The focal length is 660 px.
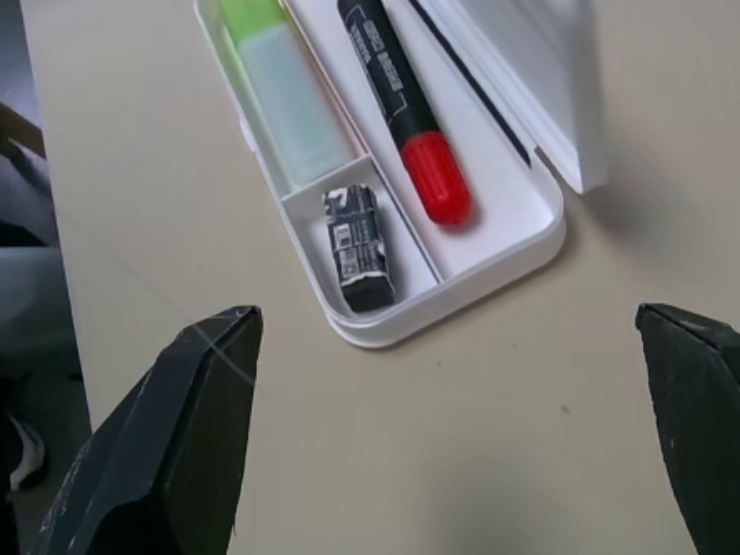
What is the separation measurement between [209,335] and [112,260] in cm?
17.3

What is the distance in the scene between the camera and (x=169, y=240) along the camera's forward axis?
0.844 feet

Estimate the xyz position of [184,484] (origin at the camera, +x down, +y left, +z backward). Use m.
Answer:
(0.026, 0.023, -0.083)

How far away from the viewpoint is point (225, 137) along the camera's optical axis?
0.276 m

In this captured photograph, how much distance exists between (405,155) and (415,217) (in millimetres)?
23

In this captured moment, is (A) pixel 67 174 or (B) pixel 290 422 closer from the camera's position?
(B) pixel 290 422

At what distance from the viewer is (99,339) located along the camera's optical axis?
244 mm

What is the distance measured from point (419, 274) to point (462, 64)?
90mm

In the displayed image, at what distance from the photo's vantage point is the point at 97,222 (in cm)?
27.2

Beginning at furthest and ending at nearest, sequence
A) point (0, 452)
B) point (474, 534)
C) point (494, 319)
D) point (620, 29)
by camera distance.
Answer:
point (0, 452)
point (620, 29)
point (494, 319)
point (474, 534)

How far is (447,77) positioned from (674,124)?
0.085m

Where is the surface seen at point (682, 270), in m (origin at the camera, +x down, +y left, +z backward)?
(-0.002, -0.096, -0.197)

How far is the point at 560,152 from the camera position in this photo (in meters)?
0.211

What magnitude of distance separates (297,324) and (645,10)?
0.177 meters

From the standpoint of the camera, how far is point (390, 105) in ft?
0.793

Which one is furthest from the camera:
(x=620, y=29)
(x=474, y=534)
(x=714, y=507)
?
(x=620, y=29)

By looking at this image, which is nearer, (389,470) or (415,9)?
(389,470)

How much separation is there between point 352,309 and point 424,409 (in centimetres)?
4.1

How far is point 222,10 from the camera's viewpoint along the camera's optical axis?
0.975 feet

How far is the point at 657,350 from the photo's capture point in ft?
0.359

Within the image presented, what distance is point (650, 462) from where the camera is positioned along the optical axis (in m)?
0.174

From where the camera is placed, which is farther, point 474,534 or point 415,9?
point 415,9

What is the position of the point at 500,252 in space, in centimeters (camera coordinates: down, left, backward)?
(-0.8, -4.1, -20.3)
